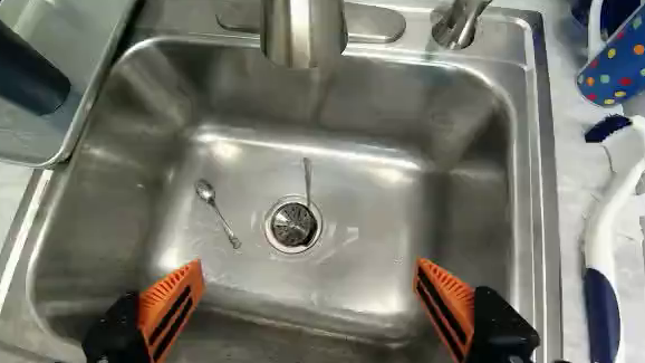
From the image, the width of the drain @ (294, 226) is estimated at 10.8 centimetres.
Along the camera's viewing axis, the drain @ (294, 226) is 52.1 centimetres out.
